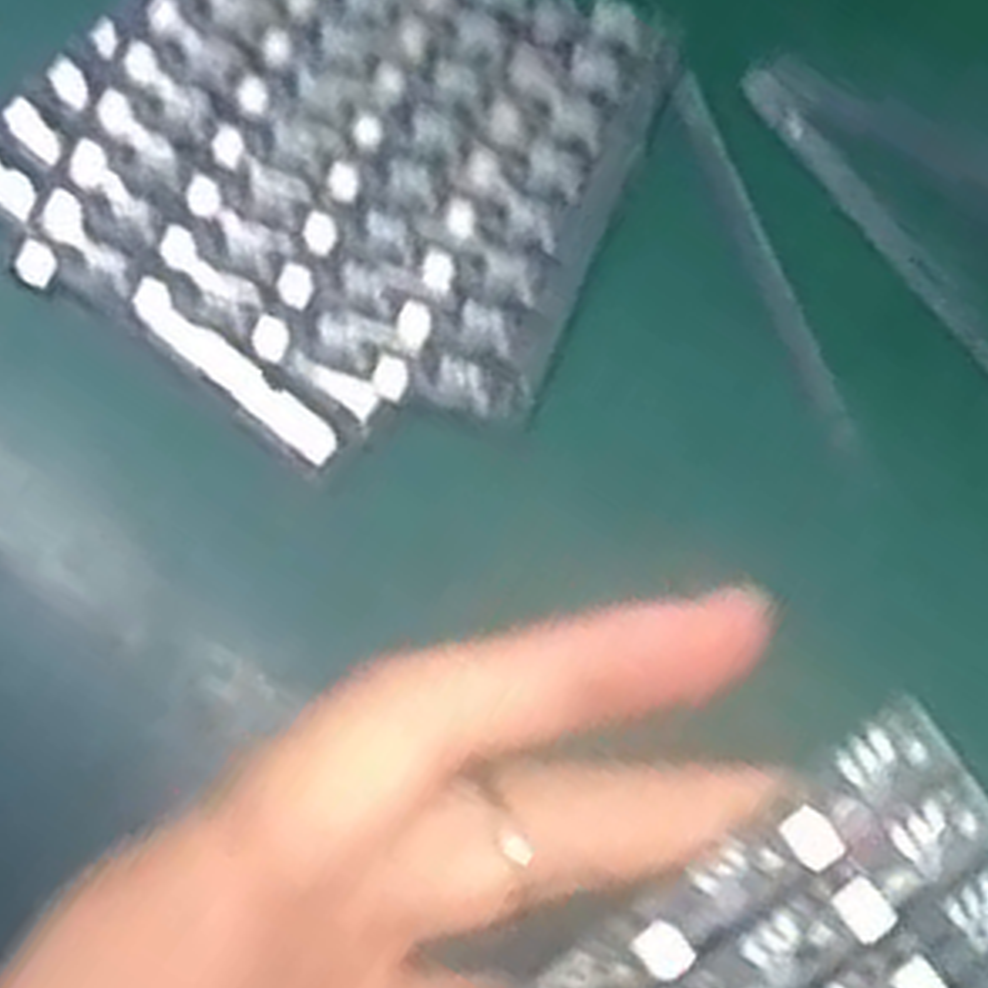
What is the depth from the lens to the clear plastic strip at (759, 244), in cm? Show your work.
Edge pixels: (680, 80), (853, 464)
Real size across the line of sight ≈ 8.3 cm
Size in pixels = √((853 - 680)² + (464 - 80)²) = 421 px
Focal length ≈ 2060 px
Depth = focal length · real size / size in pixels = 2060 · 8.3 / 421 = 40.6 cm
